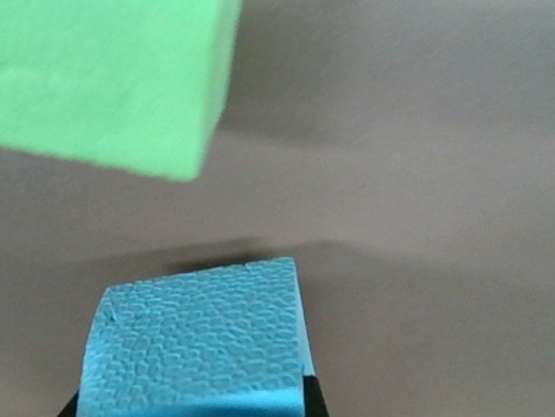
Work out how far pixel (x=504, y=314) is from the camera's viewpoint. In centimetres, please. About 20.3 centimetres
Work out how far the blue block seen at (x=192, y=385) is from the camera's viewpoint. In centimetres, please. About 12.5 centimetres
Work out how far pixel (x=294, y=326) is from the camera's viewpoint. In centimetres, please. About 14.1 centimetres
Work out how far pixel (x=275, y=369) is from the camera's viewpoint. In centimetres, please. About 12.7 centimetres
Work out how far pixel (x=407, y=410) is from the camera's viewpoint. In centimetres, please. About 22.2 centimetres
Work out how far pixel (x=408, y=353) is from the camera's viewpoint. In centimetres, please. About 21.1 centimetres
